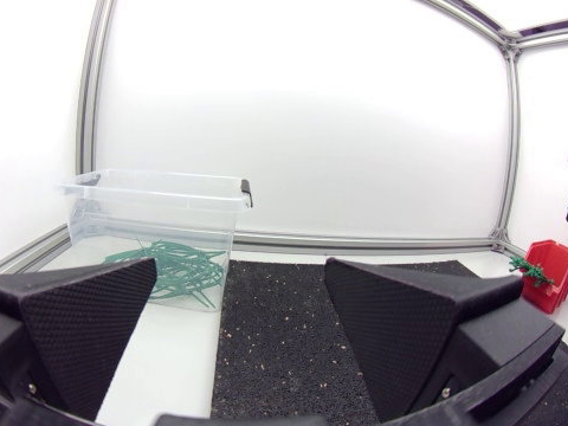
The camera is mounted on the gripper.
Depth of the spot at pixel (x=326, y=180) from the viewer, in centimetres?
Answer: About 64.0 centimetres
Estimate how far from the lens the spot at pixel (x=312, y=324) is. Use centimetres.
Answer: About 35.0 centimetres
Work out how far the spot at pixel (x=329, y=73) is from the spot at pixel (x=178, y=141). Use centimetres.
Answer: About 39.1 centimetres
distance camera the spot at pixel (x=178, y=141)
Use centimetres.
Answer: About 56.0 centimetres
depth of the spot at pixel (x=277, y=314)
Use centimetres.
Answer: About 36.6 centimetres
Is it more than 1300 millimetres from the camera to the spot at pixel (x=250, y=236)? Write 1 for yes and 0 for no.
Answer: 0
